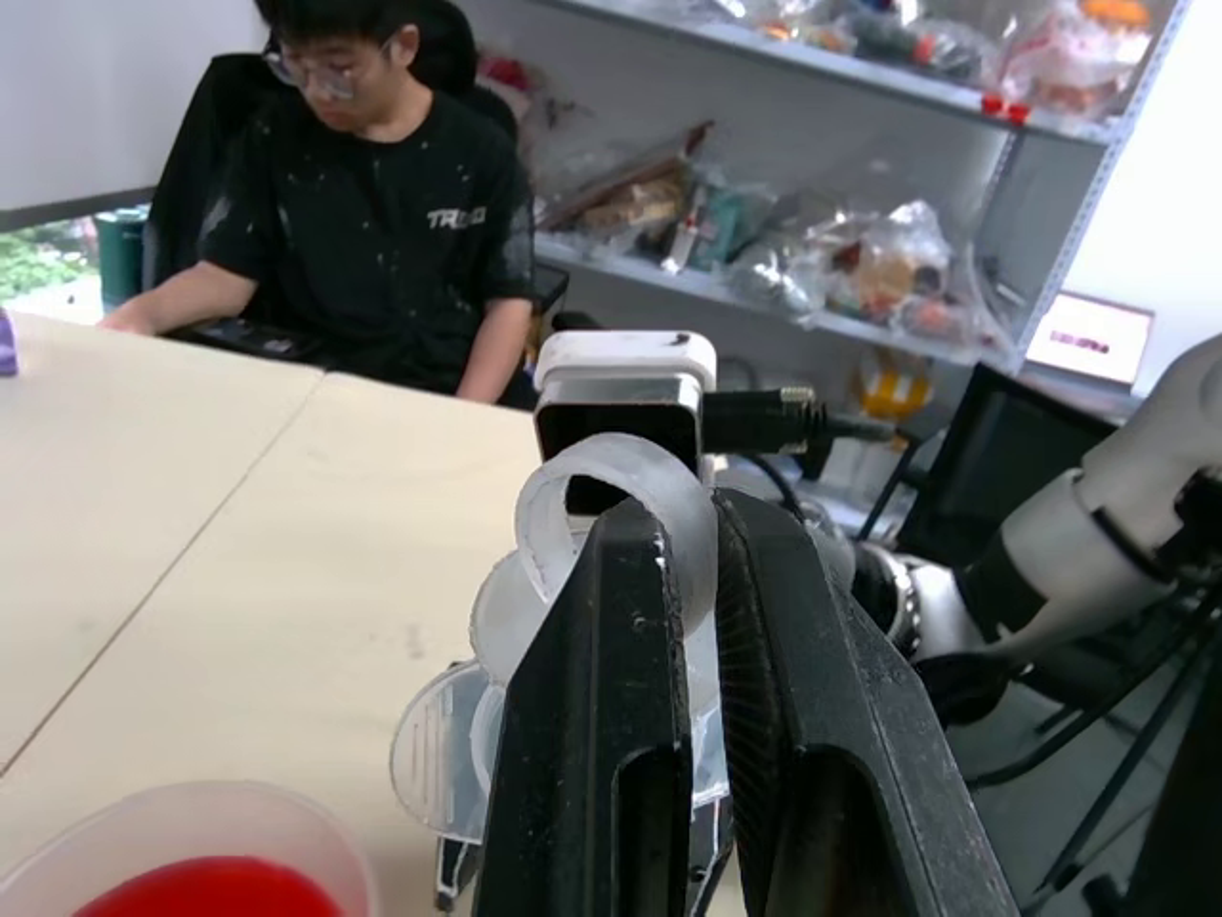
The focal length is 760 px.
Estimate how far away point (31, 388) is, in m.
0.550
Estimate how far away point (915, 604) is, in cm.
33.0
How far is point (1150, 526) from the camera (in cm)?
28.5
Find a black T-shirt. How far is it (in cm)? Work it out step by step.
Position in the image: (384, 247)
Edge pixels: (259, 118), (486, 304)
Span in the image = sqrt((486 - 259)**2 + (304 - 118)**2) = 293 px
Actual span ~ 39.5 cm
Distance from the camera = focal length * actual span / span in the image = 760 * 39.5 / 293 = 102.5 cm
